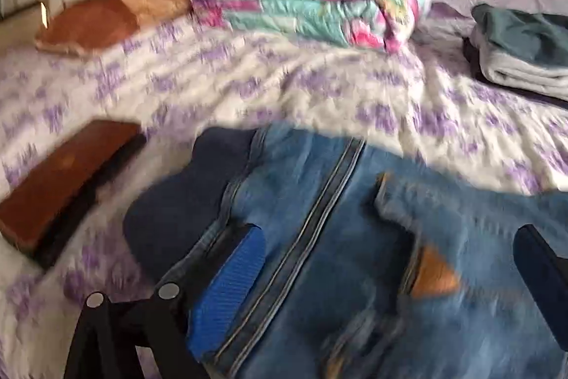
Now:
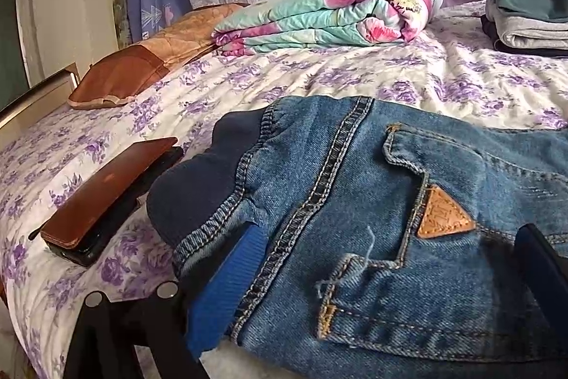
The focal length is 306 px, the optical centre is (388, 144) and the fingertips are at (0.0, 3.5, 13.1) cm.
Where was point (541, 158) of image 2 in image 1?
[515, 219]
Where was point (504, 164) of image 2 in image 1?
[484, 223]
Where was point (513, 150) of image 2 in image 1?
[491, 209]
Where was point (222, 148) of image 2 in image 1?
[203, 166]
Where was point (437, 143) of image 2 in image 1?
[425, 199]
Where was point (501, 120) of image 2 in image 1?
[473, 166]
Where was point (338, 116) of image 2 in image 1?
[331, 158]
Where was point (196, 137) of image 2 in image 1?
[161, 125]
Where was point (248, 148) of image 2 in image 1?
[235, 173]
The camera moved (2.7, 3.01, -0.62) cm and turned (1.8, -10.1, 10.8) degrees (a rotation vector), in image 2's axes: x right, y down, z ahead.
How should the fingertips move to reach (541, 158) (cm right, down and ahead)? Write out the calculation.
In image 1: (515, 219)
Lens distortion: noticeable, but triangulation still works here
Corrected for the turn = (515, 219) rotated by (-1.8, 10.1, -10.8) degrees = (600, 204)
Disparity in x = 600 - 541 = 59 px
Pixels from centre = 600 - 388 = 212 px
Depth = (focal length * move right - pixels from centre * move ahead) / disparity = (306 * 2.7 - 212 * (-0.62)) / 59 = (826.2 - (-131.44)) / 59 = 957.64 / 59 = 16.2 cm
Right of the camera ~ 8.9 cm
Down from the camera ~ 0.8 cm
From the fingertips = (right, down, depth) - fingertips = (8.9, 0.8, 16.2) - (0.0, 3.5, 13.1) = (8.9, -2.7, 3.1) cm
Is that point where the fingertips would close? no
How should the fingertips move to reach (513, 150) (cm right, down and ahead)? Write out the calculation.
In image 1: (491, 209)
Lens distortion: small
Corrected for the turn = (491, 209) rotated by (-1.8, 10.1, -10.8) degrees = (569, 197)
Disparity in x = 569 - 513 = 56 px
Pixels from centre = 569 - 388 = 181 px
Depth = (focal length * move right - pixels from centre * move ahead) / disparity = (306 * 2.7 - 181 * (-0.62)) / 56 = (826.2 - (-112.22)) / 56 = 938.42 / 56 = 16.8 cm
Right of the camera ~ 7.3 cm
Down from the camera ~ 0.4 cm
From the fingertips = (right, down, depth) - fingertips = (7.3, 0.4, 16.8) - (0.0, 3.5, 13.1) = (7.3, -3.1, 3.7) cm
Is that point where the fingertips would close? no
